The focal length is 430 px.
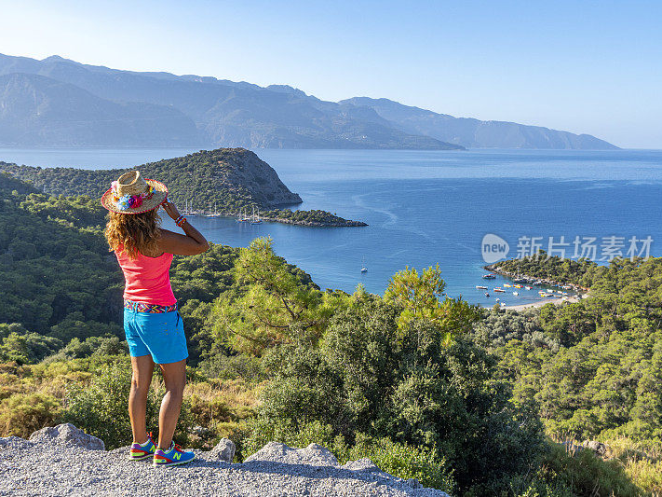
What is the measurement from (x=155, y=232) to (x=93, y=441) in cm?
254

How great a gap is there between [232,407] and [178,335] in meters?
4.05

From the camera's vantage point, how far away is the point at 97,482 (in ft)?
10.7

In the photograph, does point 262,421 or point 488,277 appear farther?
point 488,277

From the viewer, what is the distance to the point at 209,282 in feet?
108

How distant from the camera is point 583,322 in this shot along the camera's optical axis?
32600mm

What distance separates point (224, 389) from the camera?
9002mm

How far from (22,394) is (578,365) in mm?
22628

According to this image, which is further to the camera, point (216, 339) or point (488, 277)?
point (488, 277)

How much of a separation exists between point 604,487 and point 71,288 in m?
30.3

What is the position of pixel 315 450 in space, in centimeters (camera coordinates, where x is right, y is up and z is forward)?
(-15, -192, 409)

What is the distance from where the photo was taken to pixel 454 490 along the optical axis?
4738 mm

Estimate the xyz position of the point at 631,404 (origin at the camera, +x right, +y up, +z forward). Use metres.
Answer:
(11.65, -6.04, 17.18)

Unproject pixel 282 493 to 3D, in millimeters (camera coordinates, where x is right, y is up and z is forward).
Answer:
(-379, -1907, 3347)

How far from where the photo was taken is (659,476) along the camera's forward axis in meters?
5.51

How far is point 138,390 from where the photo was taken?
3.40m

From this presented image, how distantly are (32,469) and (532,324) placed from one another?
35.0 metres

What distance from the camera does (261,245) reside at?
1205 centimetres

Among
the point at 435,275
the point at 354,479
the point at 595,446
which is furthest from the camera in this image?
the point at 435,275

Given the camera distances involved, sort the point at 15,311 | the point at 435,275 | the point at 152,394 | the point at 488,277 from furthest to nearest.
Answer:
the point at 488,277 > the point at 15,311 > the point at 435,275 > the point at 152,394

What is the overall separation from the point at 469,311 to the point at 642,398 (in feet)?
34.3

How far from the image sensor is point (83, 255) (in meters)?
34.0

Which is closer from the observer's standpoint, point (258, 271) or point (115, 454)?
point (115, 454)
